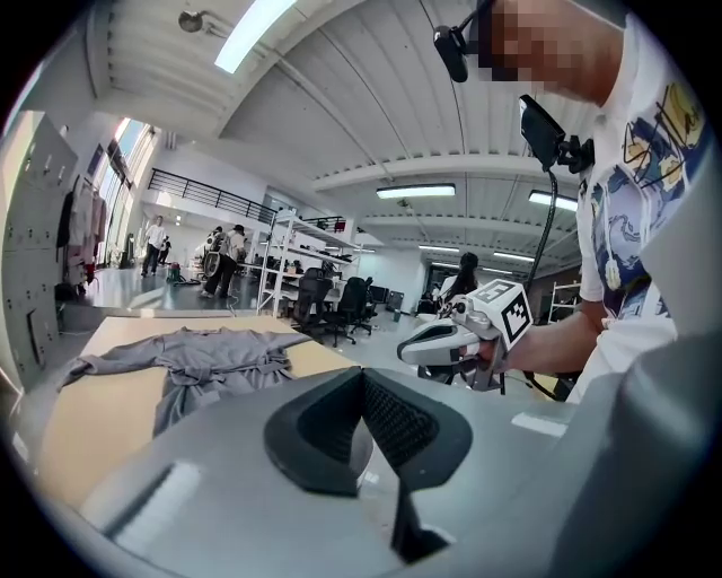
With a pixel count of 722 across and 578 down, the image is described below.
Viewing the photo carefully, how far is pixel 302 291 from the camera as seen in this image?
225.4cm

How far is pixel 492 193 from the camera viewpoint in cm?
216.1

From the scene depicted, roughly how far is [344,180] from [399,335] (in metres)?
3.478

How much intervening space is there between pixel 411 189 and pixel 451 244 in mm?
3466

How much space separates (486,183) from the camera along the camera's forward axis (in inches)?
78.01

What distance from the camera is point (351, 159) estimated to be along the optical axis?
2284mm

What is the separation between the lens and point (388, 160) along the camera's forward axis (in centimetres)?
215.6

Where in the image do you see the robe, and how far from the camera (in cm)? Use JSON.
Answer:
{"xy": [214, 355], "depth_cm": 48.8}

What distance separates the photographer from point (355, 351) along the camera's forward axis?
2.627 metres

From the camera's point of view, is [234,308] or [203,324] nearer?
[203,324]

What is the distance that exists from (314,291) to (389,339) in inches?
81.58

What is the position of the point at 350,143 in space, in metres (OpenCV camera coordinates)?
(-0.116, -1.928, 1.919)

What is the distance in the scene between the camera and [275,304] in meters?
2.401

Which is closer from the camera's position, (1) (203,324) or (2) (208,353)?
(2) (208,353)

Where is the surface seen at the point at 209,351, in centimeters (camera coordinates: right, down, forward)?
(-55.7, 24.5, 49.1)

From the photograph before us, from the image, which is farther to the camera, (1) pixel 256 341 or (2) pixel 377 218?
(2) pixel 377 218

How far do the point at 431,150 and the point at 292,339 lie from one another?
2.549m

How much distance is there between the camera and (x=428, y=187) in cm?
203.6
